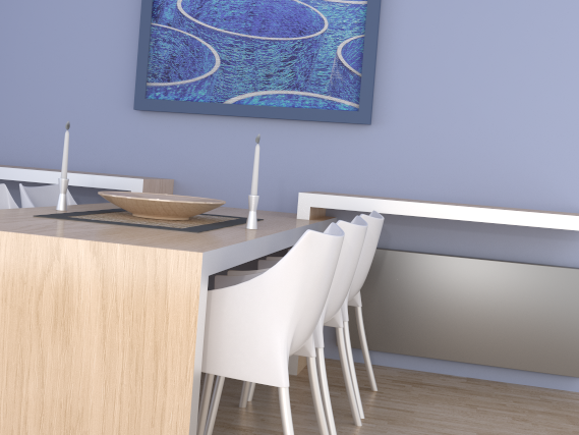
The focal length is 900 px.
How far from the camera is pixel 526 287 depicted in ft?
14.3

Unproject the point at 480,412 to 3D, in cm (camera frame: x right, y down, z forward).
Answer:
(79, 81, 387)

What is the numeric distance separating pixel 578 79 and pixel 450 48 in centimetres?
61

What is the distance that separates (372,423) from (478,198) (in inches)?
55.8

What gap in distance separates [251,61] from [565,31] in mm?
1514

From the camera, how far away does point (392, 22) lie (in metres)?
4.51

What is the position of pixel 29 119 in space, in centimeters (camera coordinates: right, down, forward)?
(-145, -54, 493)

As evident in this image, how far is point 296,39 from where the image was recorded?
4.54m

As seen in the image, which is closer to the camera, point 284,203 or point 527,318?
point 527,318

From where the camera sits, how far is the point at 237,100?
15.1ft

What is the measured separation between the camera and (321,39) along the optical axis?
4.52 meters

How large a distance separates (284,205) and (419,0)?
4.01ft

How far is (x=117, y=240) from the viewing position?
95.7 inches

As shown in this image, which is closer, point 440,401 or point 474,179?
point 440,401

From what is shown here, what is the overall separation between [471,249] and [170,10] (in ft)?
6.42

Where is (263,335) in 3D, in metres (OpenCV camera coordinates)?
(-0.07, 0.32, 2.46)

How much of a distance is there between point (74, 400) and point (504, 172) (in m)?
2.69

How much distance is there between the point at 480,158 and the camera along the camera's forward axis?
4.46 m

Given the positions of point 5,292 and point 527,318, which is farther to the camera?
point 527,318

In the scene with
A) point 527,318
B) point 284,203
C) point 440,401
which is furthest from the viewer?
point 284,203

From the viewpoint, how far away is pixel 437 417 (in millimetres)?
3716

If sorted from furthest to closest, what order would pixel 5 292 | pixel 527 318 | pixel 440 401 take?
pixel 527 318
pixel 440 401
pixel 5 292

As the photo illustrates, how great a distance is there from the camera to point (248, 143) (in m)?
4.69
